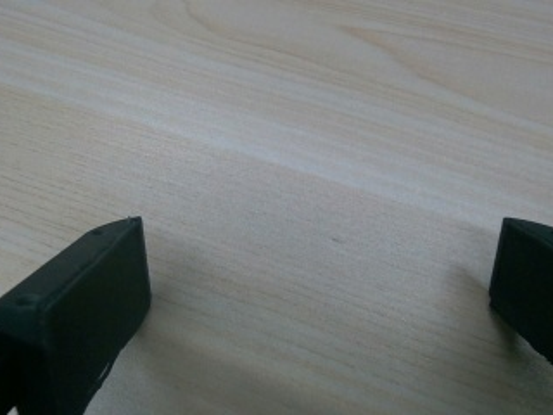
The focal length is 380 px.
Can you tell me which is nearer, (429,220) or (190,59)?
(429,220)

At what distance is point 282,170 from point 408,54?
0.07 metres

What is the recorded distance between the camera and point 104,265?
6.9cm

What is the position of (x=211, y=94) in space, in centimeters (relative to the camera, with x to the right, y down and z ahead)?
(-2.3, -4.0, 13.2)

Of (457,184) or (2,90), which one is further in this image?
(2,90)

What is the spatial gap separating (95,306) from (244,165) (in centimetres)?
6.4

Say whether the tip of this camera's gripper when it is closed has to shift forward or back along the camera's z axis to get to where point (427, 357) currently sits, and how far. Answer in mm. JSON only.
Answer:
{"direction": "back", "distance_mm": 21}

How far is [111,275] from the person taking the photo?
7.1cm

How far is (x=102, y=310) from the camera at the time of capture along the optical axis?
0.07m

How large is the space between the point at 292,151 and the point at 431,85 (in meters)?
0.06

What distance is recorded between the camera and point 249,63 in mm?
139

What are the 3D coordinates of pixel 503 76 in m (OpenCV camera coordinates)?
(0.082, -0.047, 0.133)

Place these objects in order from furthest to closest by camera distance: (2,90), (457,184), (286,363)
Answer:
(2,90), (457,184), (286,363)

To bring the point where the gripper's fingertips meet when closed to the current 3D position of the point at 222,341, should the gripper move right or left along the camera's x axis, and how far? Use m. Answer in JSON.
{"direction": "left", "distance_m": 0.025}

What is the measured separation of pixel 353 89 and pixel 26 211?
0.367 ft

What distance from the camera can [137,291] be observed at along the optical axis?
0.08m

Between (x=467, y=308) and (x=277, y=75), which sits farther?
(x=277, y=75)

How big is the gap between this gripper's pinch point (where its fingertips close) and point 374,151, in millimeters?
32

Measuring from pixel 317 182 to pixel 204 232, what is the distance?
37mm

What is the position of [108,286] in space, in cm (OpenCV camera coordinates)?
(-3.1, 1.4, 7.0)

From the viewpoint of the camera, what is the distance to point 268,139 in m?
0.12

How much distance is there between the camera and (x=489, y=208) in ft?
0.36

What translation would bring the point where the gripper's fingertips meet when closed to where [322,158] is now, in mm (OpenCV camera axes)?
(3, -22, 7)

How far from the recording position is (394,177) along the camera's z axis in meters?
0.12

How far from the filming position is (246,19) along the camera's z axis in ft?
0.49

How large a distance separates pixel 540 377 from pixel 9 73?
192 millimetres

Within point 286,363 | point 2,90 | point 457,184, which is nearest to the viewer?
point 286,363
